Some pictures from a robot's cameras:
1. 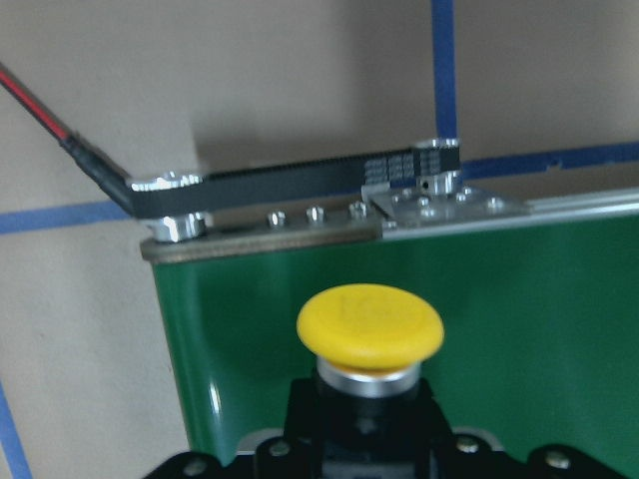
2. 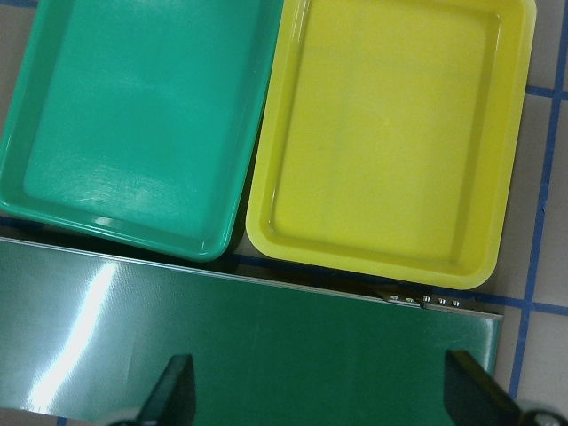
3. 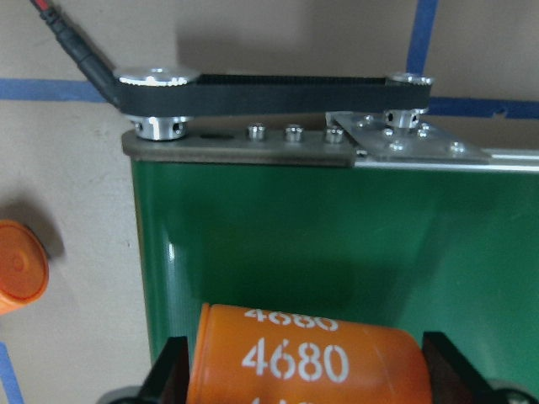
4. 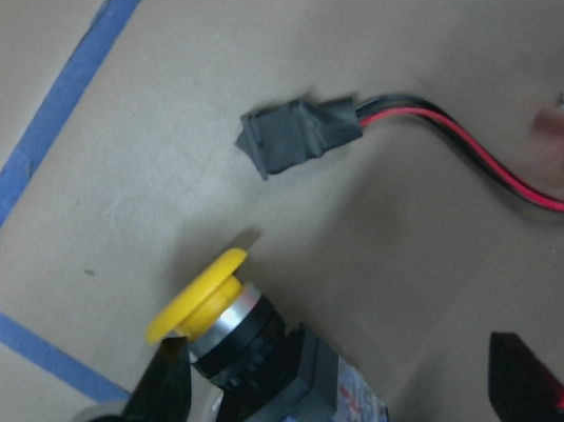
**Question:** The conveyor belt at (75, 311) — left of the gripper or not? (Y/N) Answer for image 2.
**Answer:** Y

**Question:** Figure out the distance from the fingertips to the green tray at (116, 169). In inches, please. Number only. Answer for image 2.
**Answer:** 14.2

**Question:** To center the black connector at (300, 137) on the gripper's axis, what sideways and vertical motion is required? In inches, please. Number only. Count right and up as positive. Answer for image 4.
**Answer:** -0.5, 2.7

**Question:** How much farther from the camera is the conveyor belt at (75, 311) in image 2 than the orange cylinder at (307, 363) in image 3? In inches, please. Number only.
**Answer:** 9.8

